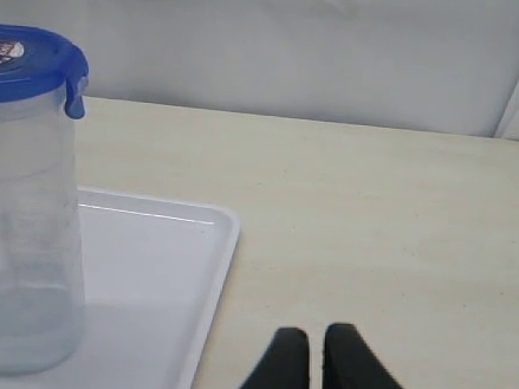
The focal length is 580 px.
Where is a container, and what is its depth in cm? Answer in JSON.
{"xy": [14, 233], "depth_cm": 29.4}
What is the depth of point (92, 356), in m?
0.365
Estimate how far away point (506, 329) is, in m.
0.433
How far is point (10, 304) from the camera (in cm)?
32.1
